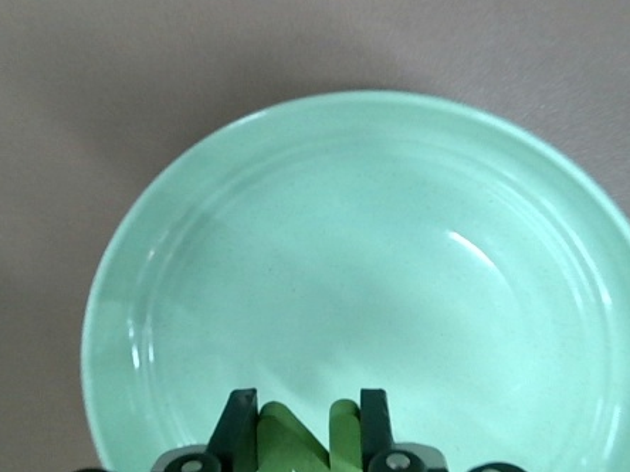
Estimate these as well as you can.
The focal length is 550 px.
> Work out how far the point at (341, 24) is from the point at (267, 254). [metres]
Around 0.084 metres.
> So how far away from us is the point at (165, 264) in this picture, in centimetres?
Around 19.9 centimetres.
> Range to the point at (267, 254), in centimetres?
Around 19.9 centimetres.
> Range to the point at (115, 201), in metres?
Around 0.207 metres.
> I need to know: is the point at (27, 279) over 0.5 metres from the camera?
No.
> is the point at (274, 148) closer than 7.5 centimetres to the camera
No.
